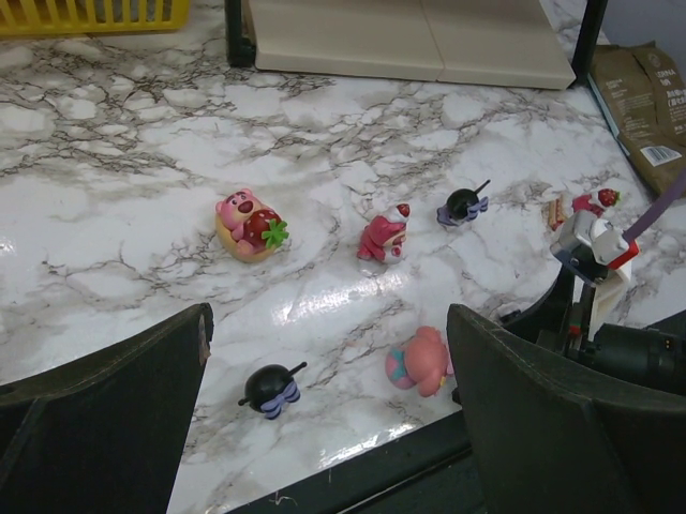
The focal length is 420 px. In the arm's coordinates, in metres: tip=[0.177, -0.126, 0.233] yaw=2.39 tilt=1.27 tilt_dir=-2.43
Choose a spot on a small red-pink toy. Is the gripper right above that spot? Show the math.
Small red-pink toy: at (422, 364)
Spot straight below the gripper: (257, 373)
Offset right in the image: about 0.133 m
Offset up in the image: about 0.012 m
Image right, in the arm's axes = (cos(yaw), sin(yaw)) = (cos(2.39), sin(2.39)) = (-0.731, 0.683)
Image up, in the arm's axes = (-sin(yaw), cos(yaw)) = (-0.683, -0.731)
Move = offset right * image right + offset up * image up = 0.133 * (-0.731, 0.683) + 0.012 * (-0.683, -0.731) = (-0.105, 0.082) m
Target = tip + move = (0.177, -0.126) + (-0.105, 0.082) = (0.072, -0.044) m
Length of the move = sqrt((-0.105)^2 + 0.082^2) = 0.133 m
Lined up (within 0.02 m)? 0.133 >= 0.02, so no
